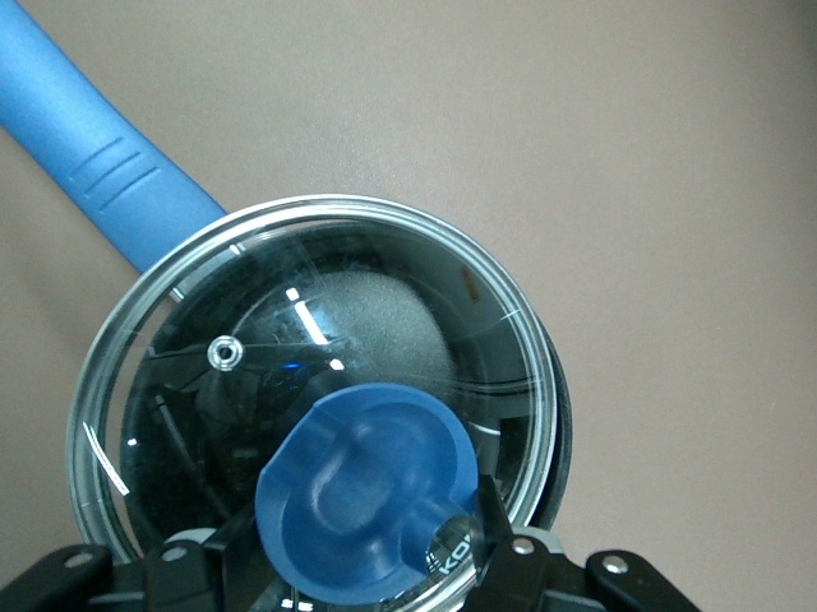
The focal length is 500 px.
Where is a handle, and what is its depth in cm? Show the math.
Pixel: (143, 203)
Endpoints: (47, 171), (112, 107)
Size in pixels = √((112 − 47)² + (171 − 107)²) = 91 px
Physical size ≈ 2.9 cm
Depth = focal length × physical size ÷ size in pixels = 500 × 2.9 ÷ 91 = 15.9 cm
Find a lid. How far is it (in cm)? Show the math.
Pixel: (299, 300)
Endpoints: (77, 392), (546, 347)
Size in pixels = √((546 − 77)² + (392 − 347)²) = 471 px
Physical size ≈ 17.9 cm
Depth = focal length × physical size ÷ size in pixels = 500 × 17.9 ÷ 471 = 19.0 cm
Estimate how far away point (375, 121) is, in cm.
26.6
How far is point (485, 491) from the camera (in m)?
0.143
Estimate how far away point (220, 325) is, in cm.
18.6
